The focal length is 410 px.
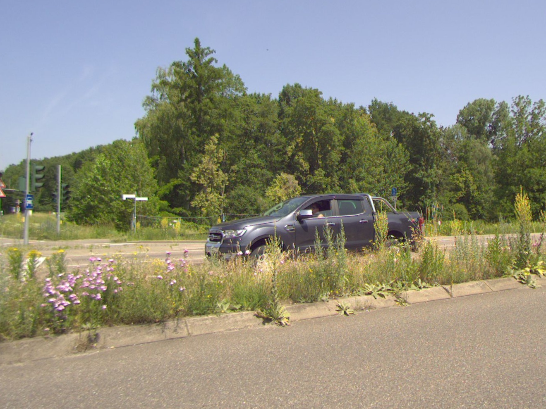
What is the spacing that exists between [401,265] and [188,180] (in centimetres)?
4360

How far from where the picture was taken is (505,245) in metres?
7.97

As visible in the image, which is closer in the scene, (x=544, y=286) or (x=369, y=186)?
(x=544, y=286)

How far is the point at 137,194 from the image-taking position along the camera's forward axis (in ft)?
102

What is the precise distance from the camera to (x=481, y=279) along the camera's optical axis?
6.65m

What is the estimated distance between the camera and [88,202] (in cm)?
3535

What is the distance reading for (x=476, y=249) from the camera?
7595 mm

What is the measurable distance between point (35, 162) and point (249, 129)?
5049cm

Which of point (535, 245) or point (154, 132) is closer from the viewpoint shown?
point (535, 245)

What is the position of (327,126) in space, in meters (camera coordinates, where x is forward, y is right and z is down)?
(51.53, 7.08, -9.58)

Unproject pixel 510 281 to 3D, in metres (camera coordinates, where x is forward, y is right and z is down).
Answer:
(6.92, 4.24, 1.33)

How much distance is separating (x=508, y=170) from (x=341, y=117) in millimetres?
26703

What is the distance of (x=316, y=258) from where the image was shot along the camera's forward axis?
6.22 metres

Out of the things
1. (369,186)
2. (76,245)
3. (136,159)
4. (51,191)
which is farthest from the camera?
(369,186)

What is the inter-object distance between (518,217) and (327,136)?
48.2 metres

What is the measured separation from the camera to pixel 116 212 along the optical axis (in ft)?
112

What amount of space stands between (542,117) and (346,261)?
55369mm

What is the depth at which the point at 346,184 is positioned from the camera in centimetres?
6113

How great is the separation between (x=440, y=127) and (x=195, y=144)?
50.0 metres

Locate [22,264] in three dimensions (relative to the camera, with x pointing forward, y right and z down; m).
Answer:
(5.08, -2.90, 0.67)

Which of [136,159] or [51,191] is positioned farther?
[136,159]

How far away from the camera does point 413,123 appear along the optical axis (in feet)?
231

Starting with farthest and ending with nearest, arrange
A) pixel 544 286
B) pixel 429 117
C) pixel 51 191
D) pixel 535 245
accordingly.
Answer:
1. pixel 429 117
2. pixel 51 191
3. pixel 535 245
4. pixel 544 286
